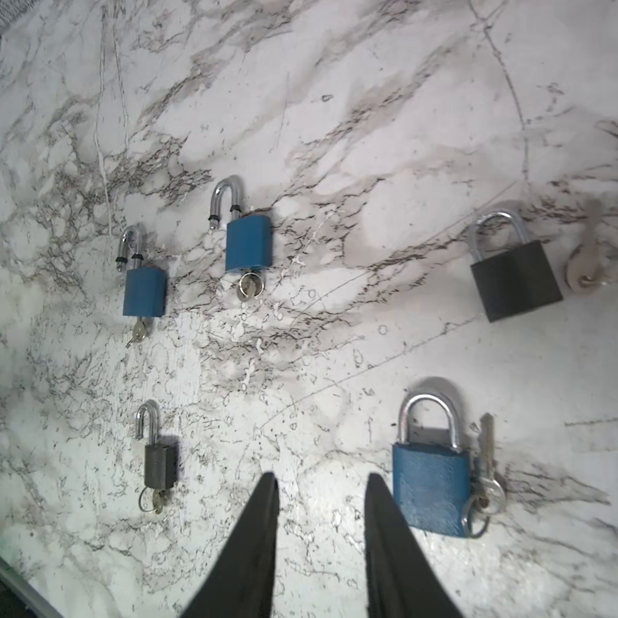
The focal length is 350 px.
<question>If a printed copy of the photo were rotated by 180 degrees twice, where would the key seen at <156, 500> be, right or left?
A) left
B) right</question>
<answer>A)</answer>
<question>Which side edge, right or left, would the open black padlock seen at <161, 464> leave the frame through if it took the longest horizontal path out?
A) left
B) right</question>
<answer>B)</answer>
